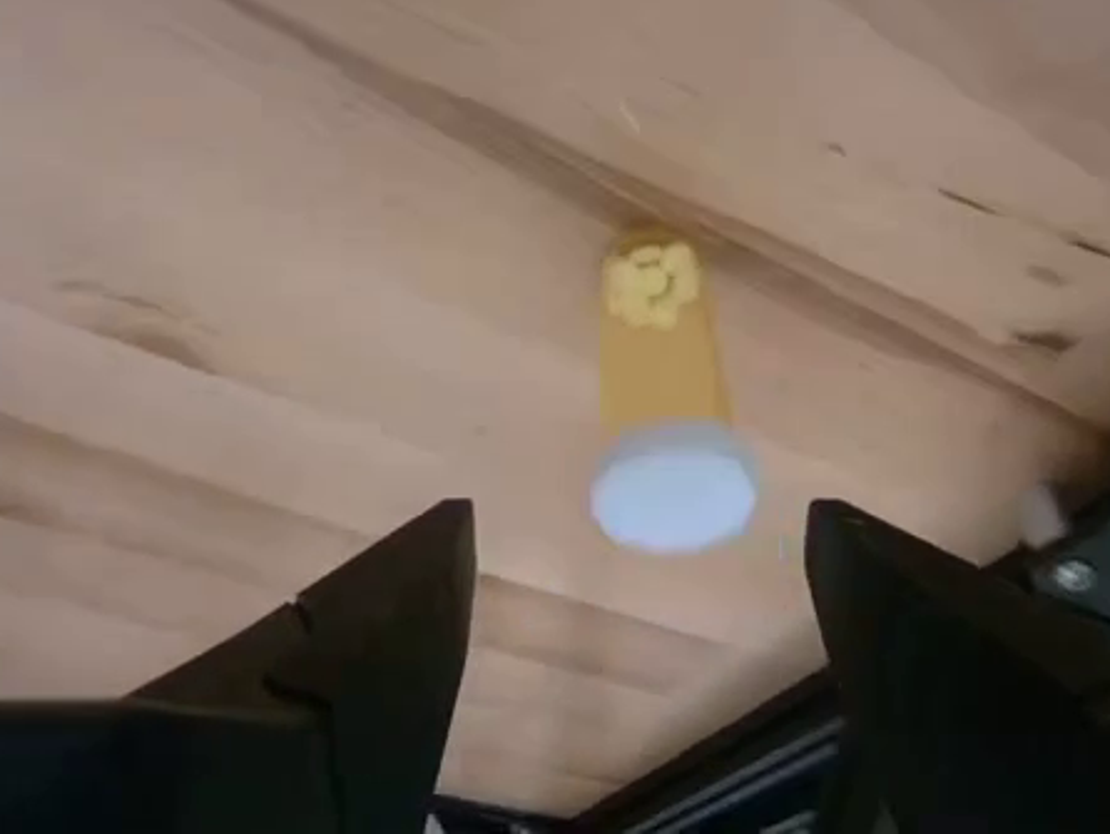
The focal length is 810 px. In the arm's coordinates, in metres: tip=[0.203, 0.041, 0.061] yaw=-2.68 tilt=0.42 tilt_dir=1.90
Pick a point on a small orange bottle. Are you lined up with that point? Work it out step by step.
Small orange bottle: pixel (660, 412)
Spot straight below the gripper: (648, 434)
Gap right in the picture ≈ 0.002 m
Gap up in the picture ≈ -0.002 m
Picture right, in the arm's axes = (cos(yaw), sin(yaw)) = (cos(-2.68), sin(-2.68)) = (-0.895, -0.445)
Picture up, in the arm's axes = (-sin(yaw), cos(yaw)) = (0.445, -0.895)
Move = gap right × picture right + gap up × picture up = 0.002 × (-0.895, -0.445) + (-0.002) × (0.445, -0.895) = (-0.003, 0.001) m
New position = tip + move = (0.203, 0.041) + (-0.003, 0.001) = (0.200, 0.042) m
Distance to move = √((-0.003)² + 0.001²) = 0.003 m
Lined up (within 0.02 m)? 0.003 < 0.02, so yes
